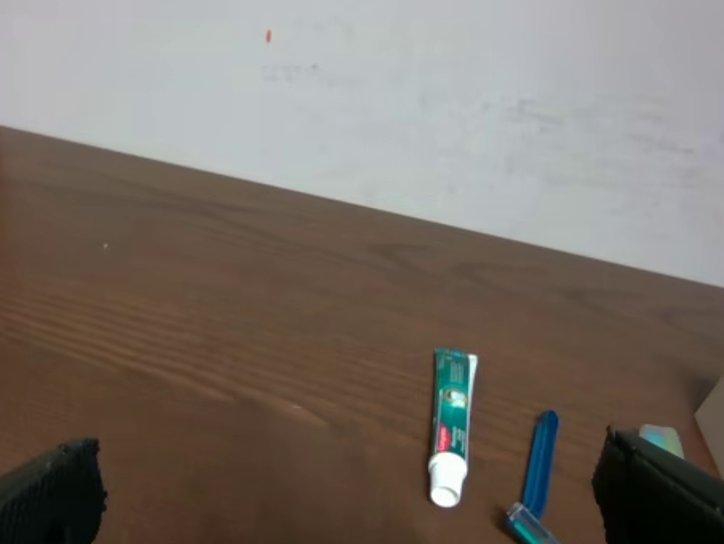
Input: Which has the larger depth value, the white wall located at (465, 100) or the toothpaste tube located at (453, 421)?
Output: The white wall is further away.
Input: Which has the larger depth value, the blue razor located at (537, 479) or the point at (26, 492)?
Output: The blue razor located at (537, 479) is further away.
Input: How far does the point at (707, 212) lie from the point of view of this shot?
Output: Close to 57.2 cm.
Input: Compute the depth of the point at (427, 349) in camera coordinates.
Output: Somewhere near 41.0 cm.
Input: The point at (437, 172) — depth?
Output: Roughly 59.5 cm.
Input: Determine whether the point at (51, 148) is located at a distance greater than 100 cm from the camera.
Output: no
